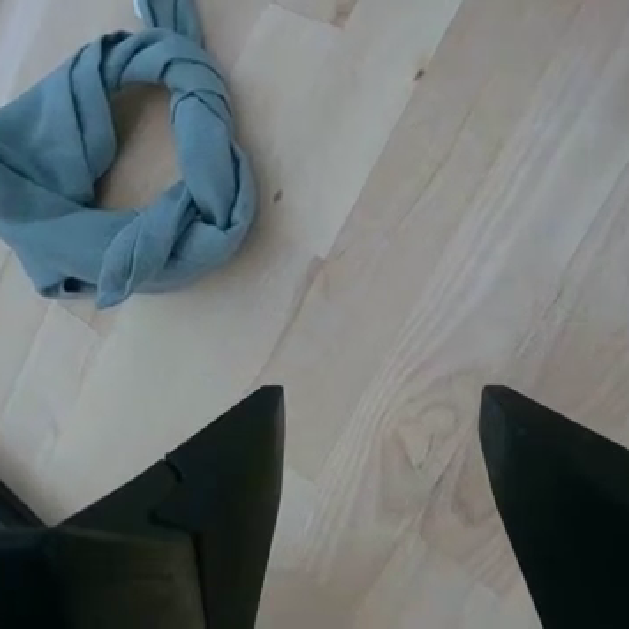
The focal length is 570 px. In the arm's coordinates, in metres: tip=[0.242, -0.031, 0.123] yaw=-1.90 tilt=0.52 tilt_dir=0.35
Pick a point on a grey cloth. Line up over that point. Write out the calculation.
Grey cloth: pixel (37, 151)
Where the gripper would land: (471, 376)
Offset right in the image: about -0.218 m
Offset up in the image: about 0.113 m
Image right, in the arm's axes = (cos(yaw), sin(yaw)) = (cos(-1.90), sin(-1.90)) = (-0.323, -0.946)
Image up, in the arm's axes = (-sin(yaw), cos(yaw)) = (0.946, -0.323)
Move = offset right * image right + offset up * image up = -0.218 * (-0.323, -0.946) + 0.113 * (0.946, -0.323) = (0.177, 0.170) m
Target = tip + move = (0.242, -0.031) + (0.177, 0.170) = (0.419, 0.139) m
Distance to move = sqrt(0.177^2 + 0.170^2) = 0.245 m
Lined up before moving (within 0.02 m)? 0.245 >= 0.02, so no
